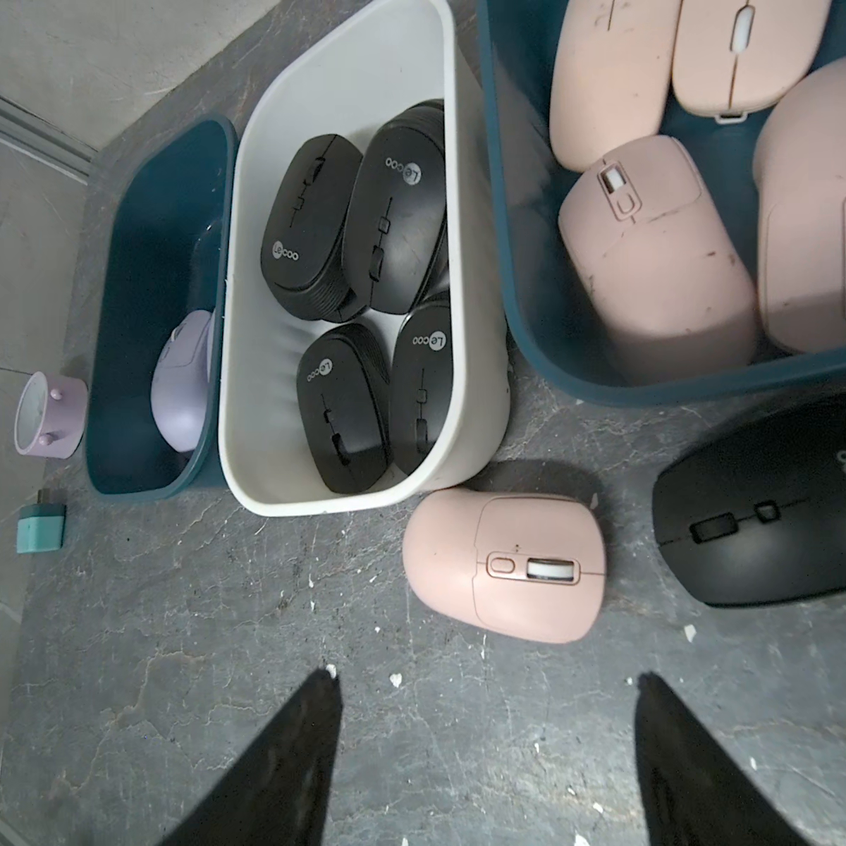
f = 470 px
| lateral and vertical end effector move to the black mouse located at x=832, y=498 | Right: 10.8 cm, up: 0.1 cm |
| closer to TCP (the white bin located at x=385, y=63/the pink mouse located at x=503, y=556) | The pink mouse |
| gripper advance to level with the black mouse located at x=832, y=498 | 6.3 cm |
